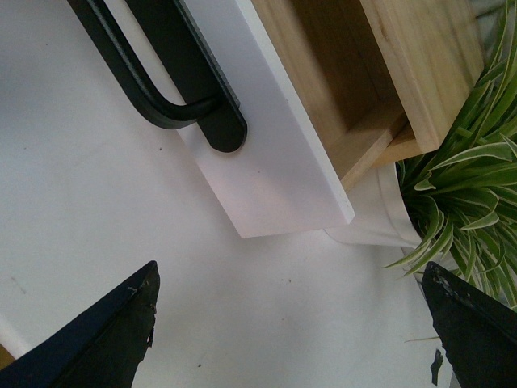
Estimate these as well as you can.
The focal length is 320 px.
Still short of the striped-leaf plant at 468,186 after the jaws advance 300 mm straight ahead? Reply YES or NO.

NO.

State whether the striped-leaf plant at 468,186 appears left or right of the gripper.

For the striped-leaf plant at 468,186, it's right.

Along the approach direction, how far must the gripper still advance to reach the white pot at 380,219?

22.3 cm from the fingertips.

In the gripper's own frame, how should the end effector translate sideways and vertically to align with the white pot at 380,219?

The in-plane displacement from the gripper axis to the white pot at 380,219 amounts to 12.6 cm to the right and 13.0 cm down.

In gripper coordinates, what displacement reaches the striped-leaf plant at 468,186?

You'd move 19.3 cm to the right, 7.4 cm down and 19.6 cm forward.

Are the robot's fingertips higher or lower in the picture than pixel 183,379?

The robot's fingertips are higher in the picture.

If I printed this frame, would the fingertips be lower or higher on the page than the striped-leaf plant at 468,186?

The fingertips are lower in the frame.

